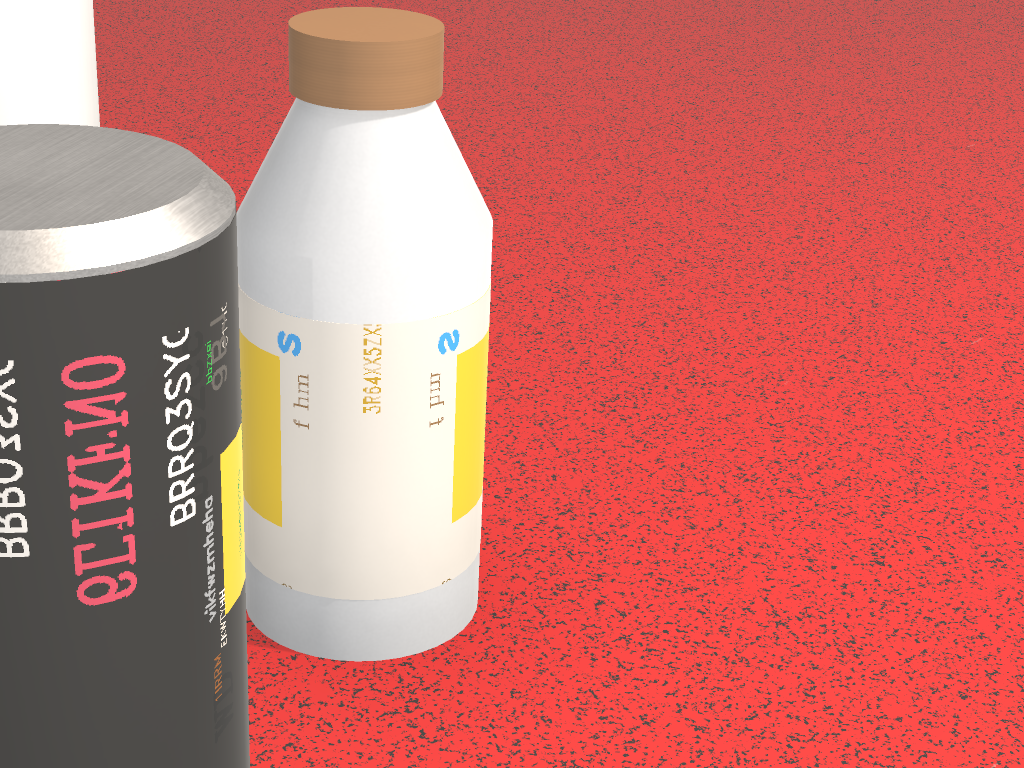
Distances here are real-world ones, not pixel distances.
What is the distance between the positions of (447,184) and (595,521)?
118 millimetres

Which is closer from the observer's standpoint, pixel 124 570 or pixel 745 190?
pixel 124 570

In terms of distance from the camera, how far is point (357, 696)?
0.351 m

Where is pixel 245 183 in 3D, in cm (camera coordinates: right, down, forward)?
(-10.0, -7.6, 65.1)

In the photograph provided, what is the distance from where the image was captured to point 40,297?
202mm

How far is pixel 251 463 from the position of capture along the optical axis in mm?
356

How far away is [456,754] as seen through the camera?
33.5 cm

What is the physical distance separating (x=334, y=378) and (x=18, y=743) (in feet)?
0.402

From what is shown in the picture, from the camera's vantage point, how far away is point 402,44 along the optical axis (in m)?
0.322

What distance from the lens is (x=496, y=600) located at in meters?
0.387

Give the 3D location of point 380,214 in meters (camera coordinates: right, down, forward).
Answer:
(-0.025, -0.032, 0.326)

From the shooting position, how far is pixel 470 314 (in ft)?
1.126

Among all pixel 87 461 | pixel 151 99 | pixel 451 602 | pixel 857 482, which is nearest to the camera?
pixel 87 461

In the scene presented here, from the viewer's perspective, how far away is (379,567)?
13.91 inches

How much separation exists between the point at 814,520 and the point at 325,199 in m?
0.164

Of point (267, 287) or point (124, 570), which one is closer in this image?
point (124, 570)

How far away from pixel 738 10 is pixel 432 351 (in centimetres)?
68.1
